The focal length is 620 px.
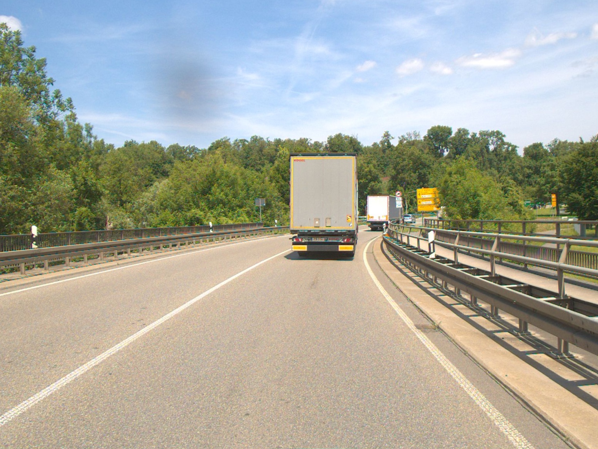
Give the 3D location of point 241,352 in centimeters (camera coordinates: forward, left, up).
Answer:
(724, 67, -142)

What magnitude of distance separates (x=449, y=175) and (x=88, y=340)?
51.0 metres

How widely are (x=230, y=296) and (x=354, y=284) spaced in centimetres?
359

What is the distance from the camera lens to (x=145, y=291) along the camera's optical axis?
13.4 meters

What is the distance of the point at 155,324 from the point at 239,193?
48.1 metres

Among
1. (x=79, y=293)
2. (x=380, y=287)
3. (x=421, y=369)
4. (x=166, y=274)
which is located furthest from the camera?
(x=166, y=274)

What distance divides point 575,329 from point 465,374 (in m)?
1.25

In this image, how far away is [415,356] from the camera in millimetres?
7280

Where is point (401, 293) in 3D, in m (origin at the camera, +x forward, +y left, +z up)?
(13.29, -2.19, -1.41)

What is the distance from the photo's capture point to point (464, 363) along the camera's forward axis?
6.82 m

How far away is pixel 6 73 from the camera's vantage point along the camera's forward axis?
88.0 feet

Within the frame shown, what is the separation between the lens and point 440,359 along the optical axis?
6966mm

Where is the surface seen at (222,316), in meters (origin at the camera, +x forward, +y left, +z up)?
(10.01, 1.23, -1.41)

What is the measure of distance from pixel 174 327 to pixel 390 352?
128 inches

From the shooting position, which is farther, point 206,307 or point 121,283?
point 121,283

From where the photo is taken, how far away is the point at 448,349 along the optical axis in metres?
7.63

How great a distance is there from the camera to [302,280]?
52.1 feet

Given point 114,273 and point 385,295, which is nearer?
point 385,295

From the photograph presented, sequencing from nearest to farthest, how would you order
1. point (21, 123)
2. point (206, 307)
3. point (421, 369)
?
1. point (421, 369)
2. point (206, 307)
3. point (21, 123)

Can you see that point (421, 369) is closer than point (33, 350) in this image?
Yes

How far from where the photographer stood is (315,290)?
1360cm

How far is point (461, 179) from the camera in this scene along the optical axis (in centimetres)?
5540

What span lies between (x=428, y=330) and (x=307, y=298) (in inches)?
150
